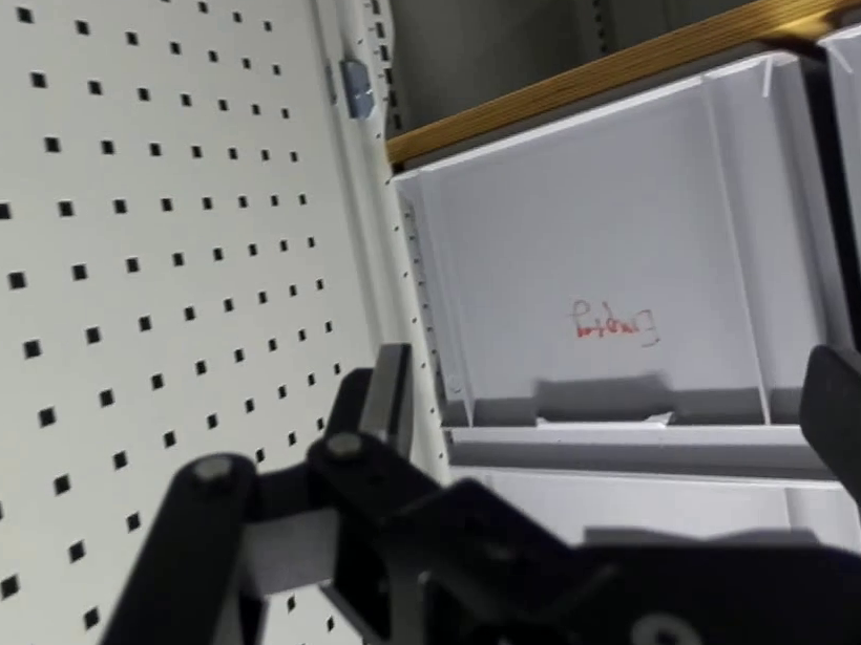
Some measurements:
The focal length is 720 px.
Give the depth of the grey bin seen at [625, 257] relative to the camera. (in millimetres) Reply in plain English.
Measured from the camera, the grey bin seen at [625, 257] is 610 millimetres away.

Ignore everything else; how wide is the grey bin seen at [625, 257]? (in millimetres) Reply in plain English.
Measured across, the grey bin seen at [625, 257] comes to 268 millimetres.

